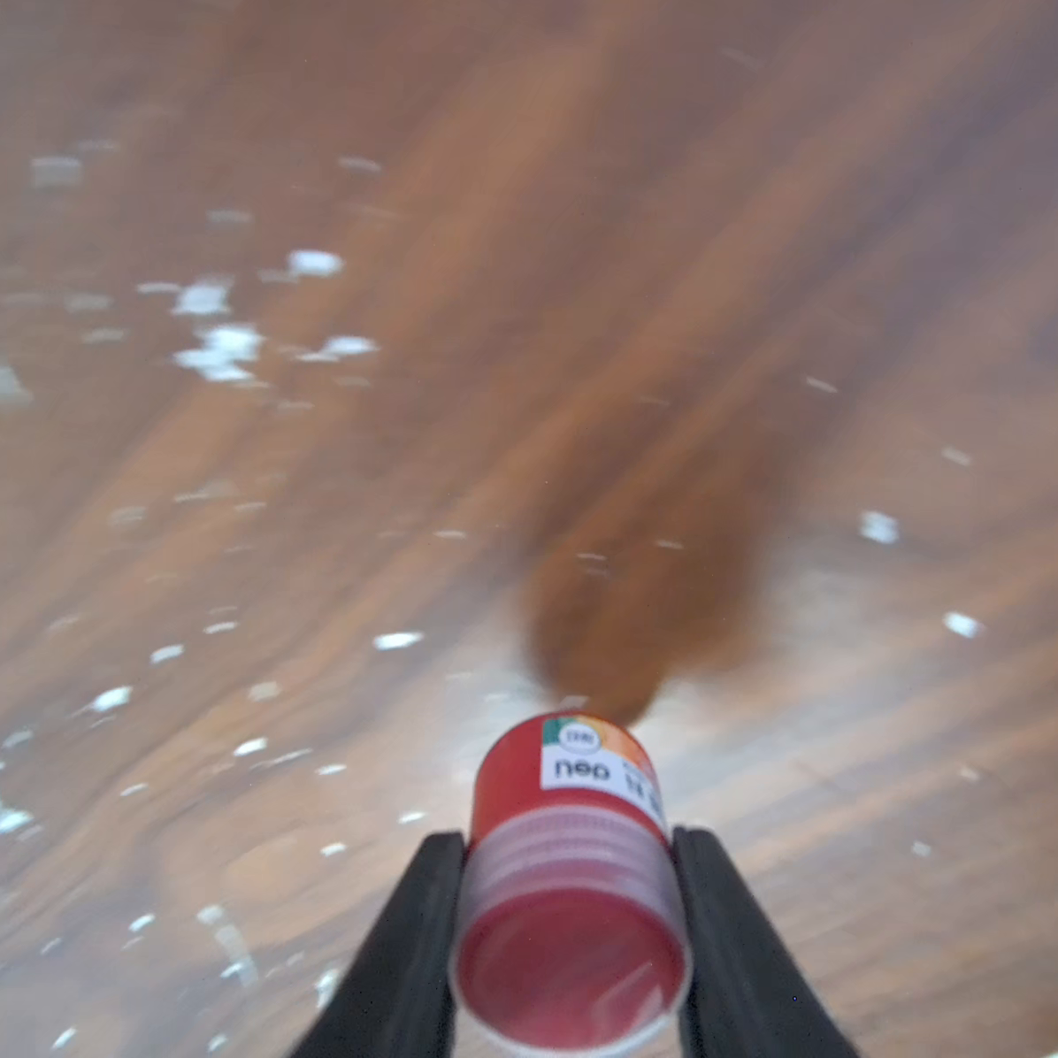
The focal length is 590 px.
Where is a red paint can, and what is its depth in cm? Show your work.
Position in the image: (572, 963)
Endpoints: (462, 885), (677, 885)
Span in the image = 677 - 462 = 215 px
Real span: about 2.9 cm
Depth = focal length * real span / span in the image = 590 * 2.9 / 215 = 8.0 cm
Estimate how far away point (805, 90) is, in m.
0.097
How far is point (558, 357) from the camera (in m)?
0.114
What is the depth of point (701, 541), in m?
0.118
